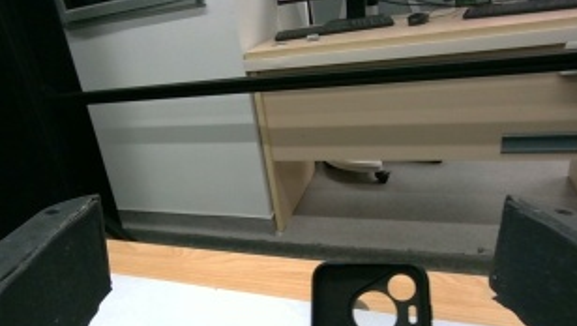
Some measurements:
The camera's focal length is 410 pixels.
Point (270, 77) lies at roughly 1.11 m from the camera.
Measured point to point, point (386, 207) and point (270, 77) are 0.95 m apart.
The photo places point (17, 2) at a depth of 1.30 m.
